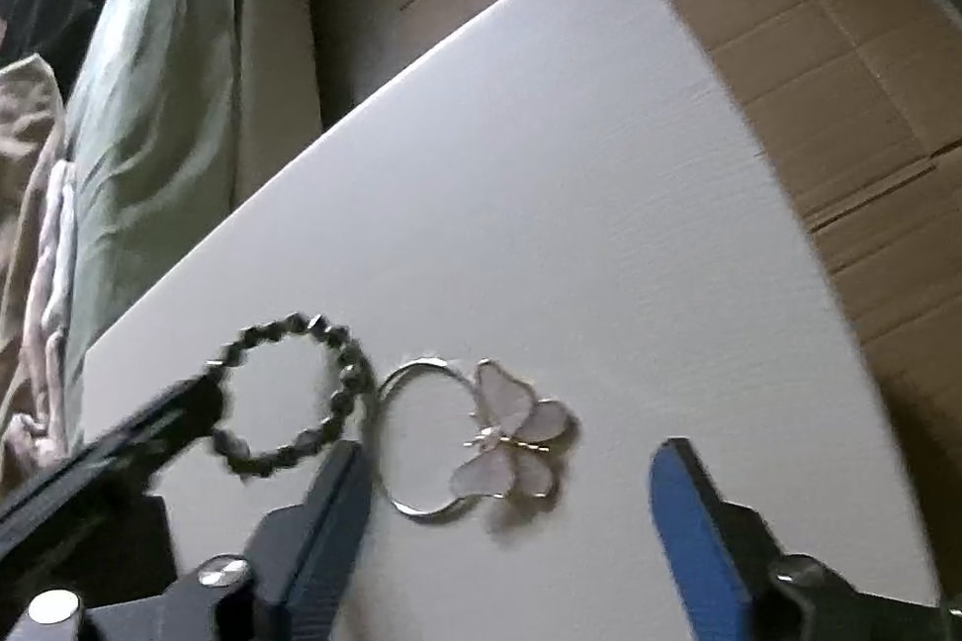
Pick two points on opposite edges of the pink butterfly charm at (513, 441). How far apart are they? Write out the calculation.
Actual size ≈ 3.3 cm
Edge pixels: (502, 495), (526, 384)
Apparent size = √((526 − 502)² + (495 − 384)²) = 114 px
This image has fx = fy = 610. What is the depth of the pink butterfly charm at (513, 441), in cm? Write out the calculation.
Distance = focal length × actual size ÷ apparent size = 610 × 3.3 ÷ 114 = 17.7 cm
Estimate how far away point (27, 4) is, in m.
0.800
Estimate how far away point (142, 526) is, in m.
0.253
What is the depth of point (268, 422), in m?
0.235
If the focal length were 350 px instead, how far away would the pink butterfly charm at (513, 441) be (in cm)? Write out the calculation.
Distance = focal length × actual size ÷ apparent size = 350 × 3.3 ÷ 114 = 10.1 cm
